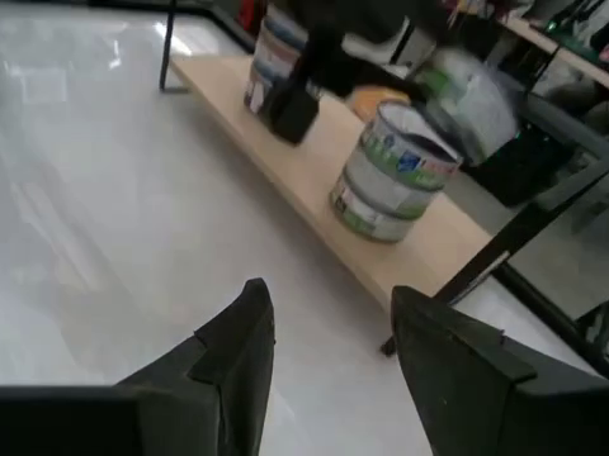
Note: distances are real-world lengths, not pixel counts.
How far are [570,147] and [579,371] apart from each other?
9.365ft

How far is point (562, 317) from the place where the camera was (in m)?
0.474

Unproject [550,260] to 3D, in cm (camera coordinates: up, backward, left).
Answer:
(-17.8, -225.8, -134.6)

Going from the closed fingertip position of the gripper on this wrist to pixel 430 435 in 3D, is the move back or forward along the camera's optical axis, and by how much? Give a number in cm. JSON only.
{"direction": "back", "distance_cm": 2.0}

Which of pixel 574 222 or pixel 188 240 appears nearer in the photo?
pixel 188 240

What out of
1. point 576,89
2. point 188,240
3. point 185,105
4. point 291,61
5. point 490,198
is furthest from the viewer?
point 576,89

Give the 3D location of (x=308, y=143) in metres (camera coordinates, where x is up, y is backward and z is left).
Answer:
(0.092, -0.451, -0.005)

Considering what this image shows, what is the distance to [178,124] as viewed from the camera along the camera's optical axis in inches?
18.34

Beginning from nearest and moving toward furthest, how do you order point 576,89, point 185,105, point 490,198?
point 185,105
point 490,198
point 576,89

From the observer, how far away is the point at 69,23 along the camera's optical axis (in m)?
0.527

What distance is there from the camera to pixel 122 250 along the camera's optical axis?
0.324 meters

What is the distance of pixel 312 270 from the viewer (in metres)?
0.389

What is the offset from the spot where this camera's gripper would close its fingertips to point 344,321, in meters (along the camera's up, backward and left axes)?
(-0.062, -0.251, -0.025)

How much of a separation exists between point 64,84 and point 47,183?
0.159 metres

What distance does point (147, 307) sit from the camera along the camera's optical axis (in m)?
0.299

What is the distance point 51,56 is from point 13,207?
9.59 inches

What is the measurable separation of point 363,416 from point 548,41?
9.590ft

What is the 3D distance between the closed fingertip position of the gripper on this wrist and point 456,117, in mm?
227

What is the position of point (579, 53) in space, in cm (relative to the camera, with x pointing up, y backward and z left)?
(104.8, -247.4, -164.9)

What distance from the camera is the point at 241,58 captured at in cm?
53.4

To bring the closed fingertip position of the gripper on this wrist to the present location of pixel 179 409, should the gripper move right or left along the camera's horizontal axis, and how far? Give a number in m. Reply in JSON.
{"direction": "left", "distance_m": 0.024}

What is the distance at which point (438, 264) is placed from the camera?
1.276ft

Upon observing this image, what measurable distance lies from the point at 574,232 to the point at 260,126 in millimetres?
2827

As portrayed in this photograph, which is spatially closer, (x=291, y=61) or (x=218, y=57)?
(x=291, y=61)

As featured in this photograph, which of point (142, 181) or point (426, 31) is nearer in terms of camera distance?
point (426, 31)

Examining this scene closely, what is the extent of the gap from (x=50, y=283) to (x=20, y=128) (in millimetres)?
176

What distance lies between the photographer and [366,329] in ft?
1.188
